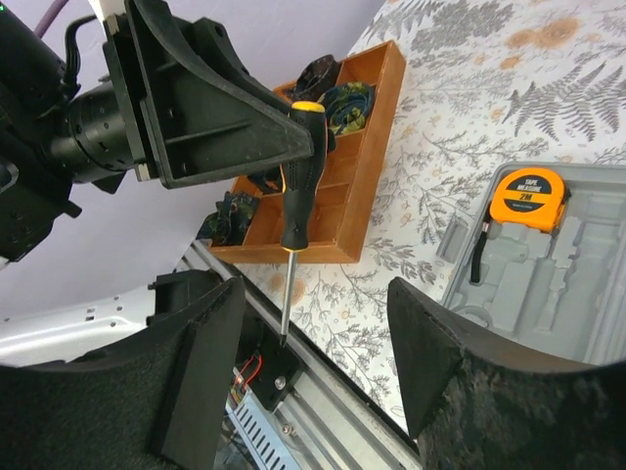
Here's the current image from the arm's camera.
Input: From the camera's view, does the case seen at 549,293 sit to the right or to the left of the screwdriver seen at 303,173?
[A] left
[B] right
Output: B
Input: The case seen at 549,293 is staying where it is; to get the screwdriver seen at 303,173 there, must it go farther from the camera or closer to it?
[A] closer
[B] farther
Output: B
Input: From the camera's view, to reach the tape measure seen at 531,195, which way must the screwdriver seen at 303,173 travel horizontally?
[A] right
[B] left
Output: A
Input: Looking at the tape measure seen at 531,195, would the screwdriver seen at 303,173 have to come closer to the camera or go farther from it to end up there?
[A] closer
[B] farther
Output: B
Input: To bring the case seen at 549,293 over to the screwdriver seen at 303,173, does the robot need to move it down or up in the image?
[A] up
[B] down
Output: A
